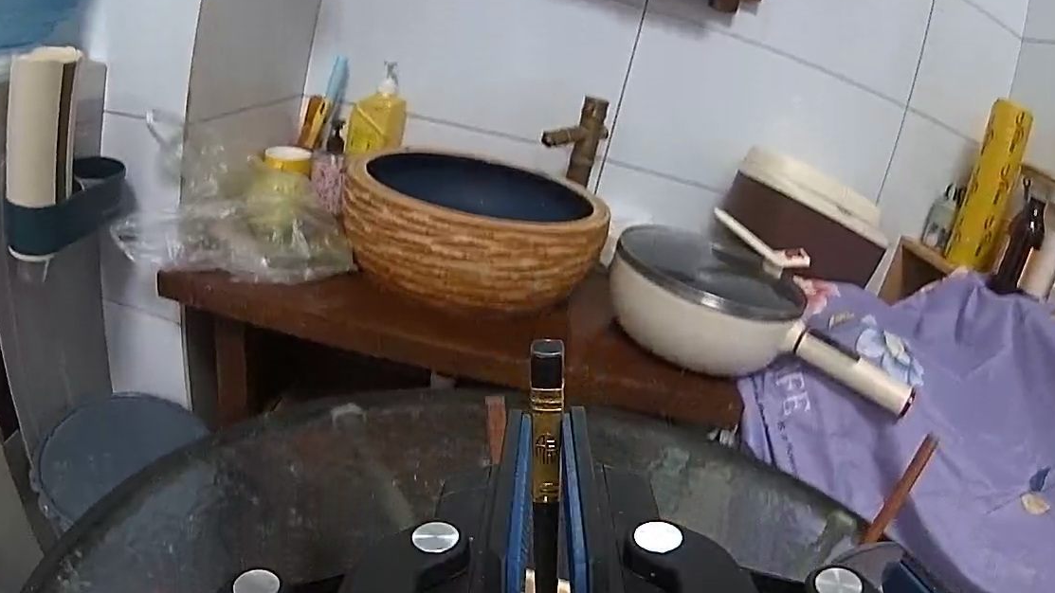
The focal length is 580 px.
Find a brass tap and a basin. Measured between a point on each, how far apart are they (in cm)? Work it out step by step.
Brass tap: pixel (585, 135), depth: about 95.6 cm
Basin: pixel (480, 234), depth: about 66.5 cm
Offset in the image plane: about 23.3 cm
Depth offset = 95.6 - 66.5 = 29.1 cm
Total distance = sqrt(offset in the image plane^2 + depth offset^2) = sqrt(23.3^2 + 29.1^2) = 37.3 cm
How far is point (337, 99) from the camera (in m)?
0.996
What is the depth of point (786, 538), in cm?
48.6
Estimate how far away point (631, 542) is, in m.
0.081
